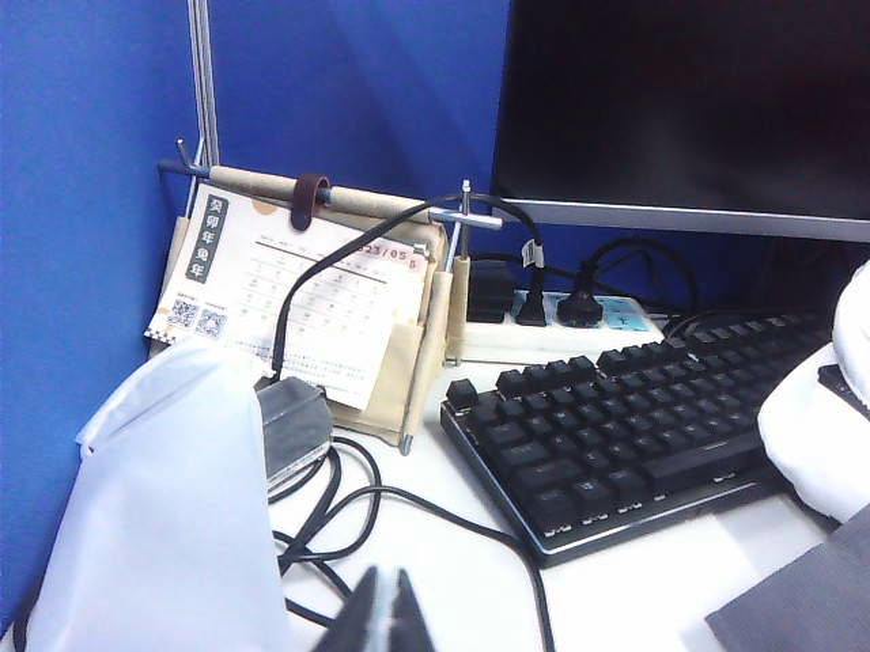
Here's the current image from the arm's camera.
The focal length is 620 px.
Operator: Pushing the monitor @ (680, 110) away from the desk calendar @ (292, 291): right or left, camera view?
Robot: right
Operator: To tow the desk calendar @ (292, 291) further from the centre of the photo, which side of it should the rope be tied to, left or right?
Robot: left
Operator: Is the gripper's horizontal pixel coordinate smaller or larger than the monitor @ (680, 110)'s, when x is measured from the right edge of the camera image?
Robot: larger
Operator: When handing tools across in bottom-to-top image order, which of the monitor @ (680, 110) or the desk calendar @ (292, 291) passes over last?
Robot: the monitor
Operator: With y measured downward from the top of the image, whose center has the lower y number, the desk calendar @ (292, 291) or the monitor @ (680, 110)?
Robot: the monitor
